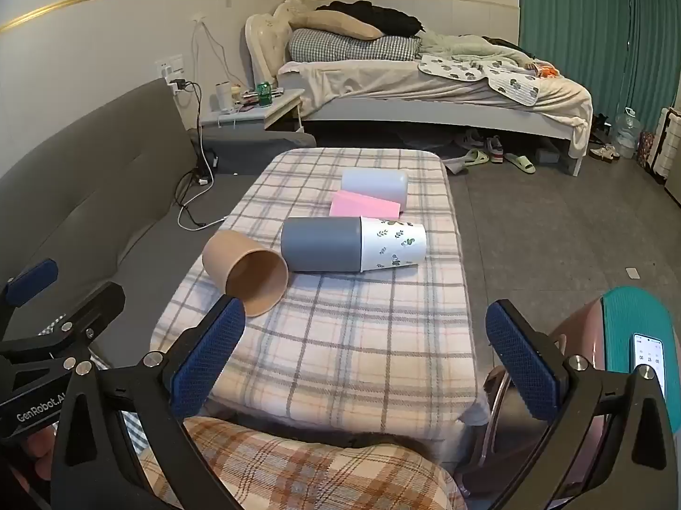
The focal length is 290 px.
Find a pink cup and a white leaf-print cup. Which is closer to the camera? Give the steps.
Pink cup: at (364, 203), depth ≈ 40.8 cm
White leaf-print cup: at (391, 244), depth ≈ 34.7 cm
Comparison: 34.7 < 40.8
Closer to the camera: white leaf-print cup
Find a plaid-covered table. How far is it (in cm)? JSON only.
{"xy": [348, 351], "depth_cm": 28.6}
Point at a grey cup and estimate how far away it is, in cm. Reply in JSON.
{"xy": [320, 244], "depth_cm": 34.3}
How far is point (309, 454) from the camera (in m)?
0.187
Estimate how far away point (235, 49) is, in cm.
135.9
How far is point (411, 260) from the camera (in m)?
0.361
